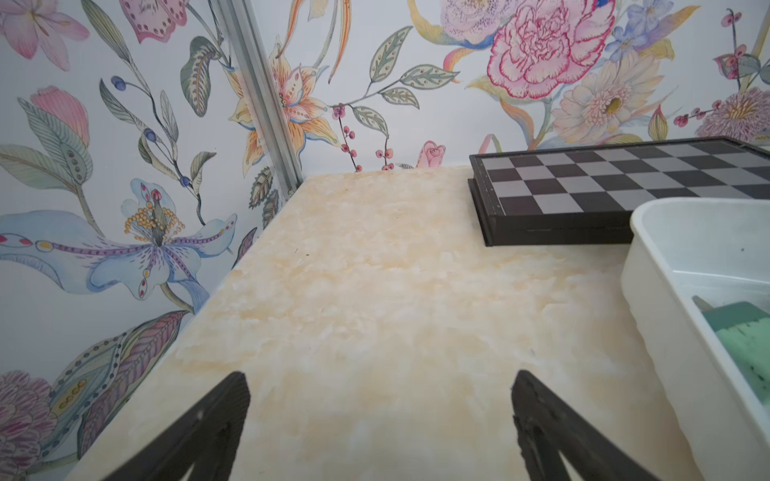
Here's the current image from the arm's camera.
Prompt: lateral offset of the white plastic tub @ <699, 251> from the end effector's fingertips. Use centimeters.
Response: Right 25.5cm

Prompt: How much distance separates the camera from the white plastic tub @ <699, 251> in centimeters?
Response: 21.6cm

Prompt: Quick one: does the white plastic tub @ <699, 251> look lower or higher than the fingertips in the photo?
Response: Higher

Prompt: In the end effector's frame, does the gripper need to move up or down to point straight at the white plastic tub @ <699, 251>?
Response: Down

